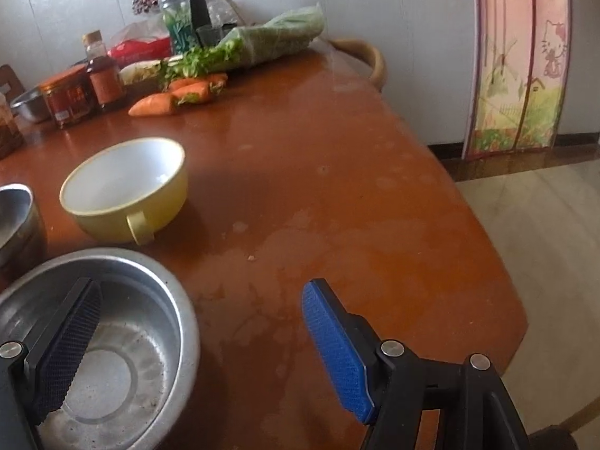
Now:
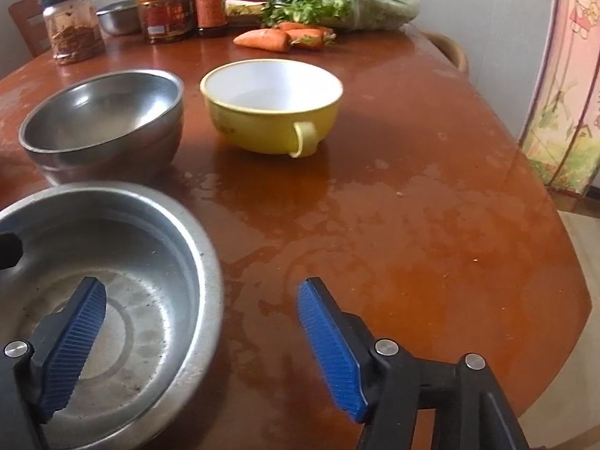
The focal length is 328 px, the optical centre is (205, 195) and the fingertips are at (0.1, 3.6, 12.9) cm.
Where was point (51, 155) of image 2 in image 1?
out of view
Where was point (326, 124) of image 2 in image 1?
[170, 203]
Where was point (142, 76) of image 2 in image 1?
[12, 193]
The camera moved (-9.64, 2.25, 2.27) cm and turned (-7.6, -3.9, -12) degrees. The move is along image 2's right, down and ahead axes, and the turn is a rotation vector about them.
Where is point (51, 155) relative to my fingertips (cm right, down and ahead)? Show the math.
Same point in image 1: out of view, so can't triangulate
Depth by eye ≈ 16.7 cm
Right of the camera ≈ -8.6 cm
Down from the camera ≈ -2.2 cm
Offset = (right, down, depth) - fingertips = (-8.6, -2.2, 16.7) - (0.1, 3.6, 12.9) = (-8.7, -5.8, 3.8) cm
Would the fingertips close on that exact spot? no
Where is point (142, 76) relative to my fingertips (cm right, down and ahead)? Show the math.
Same point in image 1: (12, 193)
Lens distortion: too large to triangulate
Depth by eye ≈ 23.8 cm
Right of the camera ≈ -4.9 cm
Down from the camera ≈ -9.2 cm
Offset = (right, down, depth) - fingertips = (-4.9, -9.2, 23.8) - (0.1, 3.6, 12.9) = (-5.0, -12.8, 10.9) cm
Would the fingertips close on that exact spot? no
